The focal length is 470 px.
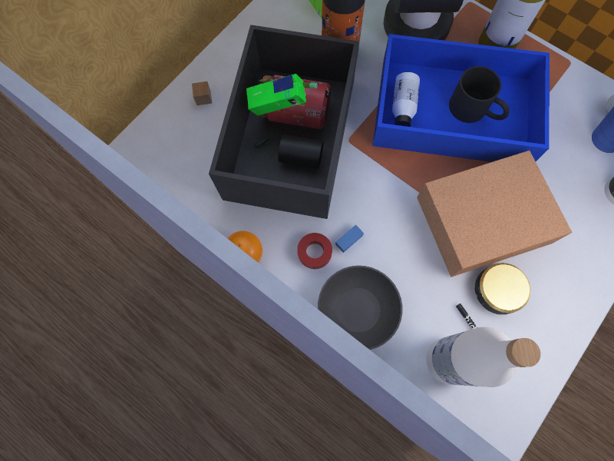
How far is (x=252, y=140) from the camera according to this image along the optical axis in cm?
90.9

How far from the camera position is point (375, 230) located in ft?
2.802

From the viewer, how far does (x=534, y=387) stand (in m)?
0.769

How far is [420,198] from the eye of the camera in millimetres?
854

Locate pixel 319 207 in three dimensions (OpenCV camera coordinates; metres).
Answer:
(0.022, -0.041, 0.808)

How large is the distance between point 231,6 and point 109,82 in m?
0.343

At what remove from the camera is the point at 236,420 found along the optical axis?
1.370 metres

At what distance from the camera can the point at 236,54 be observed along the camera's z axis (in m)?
0.972

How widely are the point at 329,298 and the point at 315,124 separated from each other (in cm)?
32.0

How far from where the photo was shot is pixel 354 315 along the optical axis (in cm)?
80.5

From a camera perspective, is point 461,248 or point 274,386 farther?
point 274,386

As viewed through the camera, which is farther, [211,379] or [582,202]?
[211,379]

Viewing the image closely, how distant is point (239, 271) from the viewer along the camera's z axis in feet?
1.503

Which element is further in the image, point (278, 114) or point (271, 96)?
point (278, 114)

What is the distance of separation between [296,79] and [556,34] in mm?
876

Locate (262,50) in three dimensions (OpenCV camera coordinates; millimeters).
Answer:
(-86, -347, 898)

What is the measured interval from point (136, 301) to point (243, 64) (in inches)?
37.02
